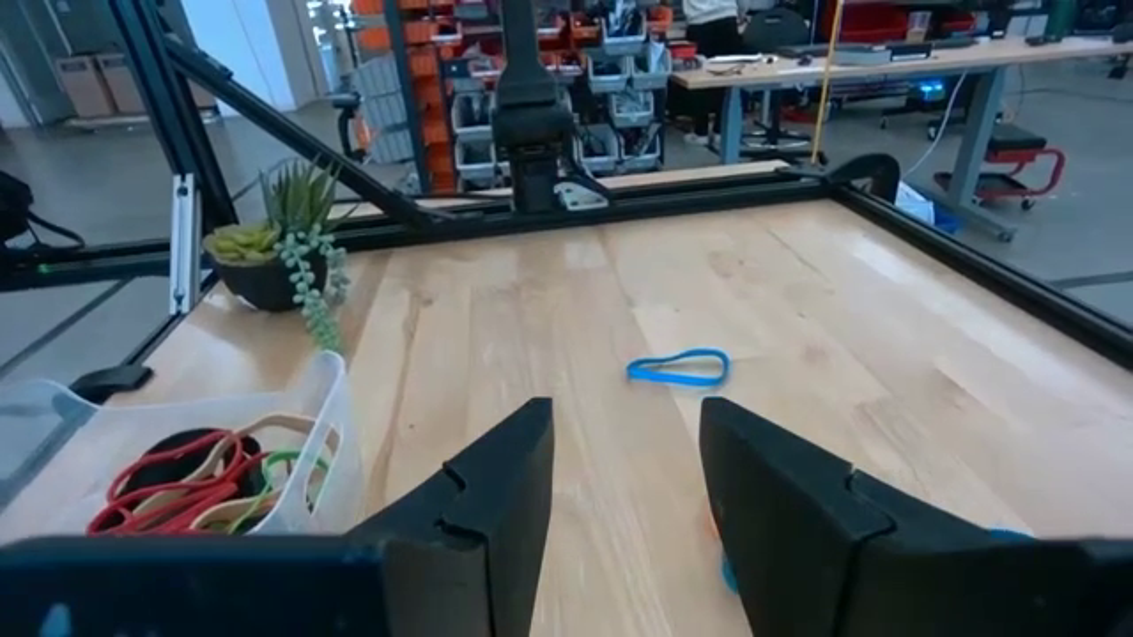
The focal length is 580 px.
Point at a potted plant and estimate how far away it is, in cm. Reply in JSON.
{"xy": [280, 262], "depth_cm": 50.1}
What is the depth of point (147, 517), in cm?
27.0
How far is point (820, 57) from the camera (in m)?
2.298
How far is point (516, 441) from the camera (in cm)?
8.5
